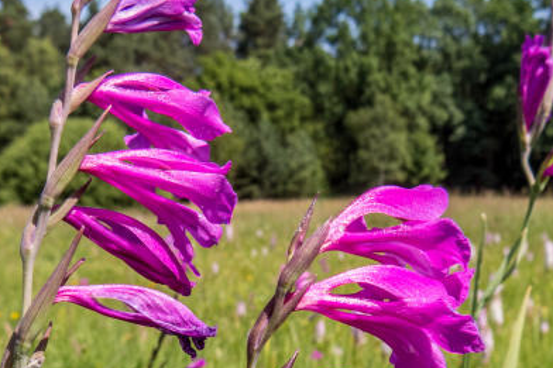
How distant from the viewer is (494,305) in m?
3.16

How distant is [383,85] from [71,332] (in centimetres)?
3792

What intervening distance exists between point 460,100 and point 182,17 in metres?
46.7

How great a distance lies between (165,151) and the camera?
653 mm

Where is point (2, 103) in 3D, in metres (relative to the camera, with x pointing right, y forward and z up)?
(-18.78, 46.41, 5.50)

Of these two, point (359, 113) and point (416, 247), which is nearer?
point (416, 247)

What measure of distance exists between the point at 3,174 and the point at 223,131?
95.4 feet

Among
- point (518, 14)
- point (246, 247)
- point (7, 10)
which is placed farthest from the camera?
point (7, 10)

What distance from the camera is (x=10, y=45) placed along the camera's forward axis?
50.8 meters

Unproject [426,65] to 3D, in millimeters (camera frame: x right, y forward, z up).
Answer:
(10165, 44958, 7994)

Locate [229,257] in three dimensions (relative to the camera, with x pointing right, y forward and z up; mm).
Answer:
(-493, 7007, -771)

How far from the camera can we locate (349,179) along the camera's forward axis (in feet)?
132

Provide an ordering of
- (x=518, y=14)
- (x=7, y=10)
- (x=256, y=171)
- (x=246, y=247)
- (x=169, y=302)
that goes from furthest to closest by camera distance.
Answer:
(x=7, y=10), (x=518, y=14), (x=256, y=171), (x=246, y=247), (x=169, y=302)

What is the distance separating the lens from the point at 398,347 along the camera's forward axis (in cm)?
64

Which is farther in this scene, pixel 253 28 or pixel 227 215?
pixel 253 28

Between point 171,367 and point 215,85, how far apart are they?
3809 centimetres

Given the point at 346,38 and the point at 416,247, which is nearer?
the point at 416,247

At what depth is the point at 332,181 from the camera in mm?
40868

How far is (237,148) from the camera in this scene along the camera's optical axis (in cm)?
3209

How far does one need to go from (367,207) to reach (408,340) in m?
0.13

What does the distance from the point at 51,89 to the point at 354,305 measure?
46416 mm

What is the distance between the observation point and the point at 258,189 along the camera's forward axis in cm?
3563

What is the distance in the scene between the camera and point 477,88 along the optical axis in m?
45.5
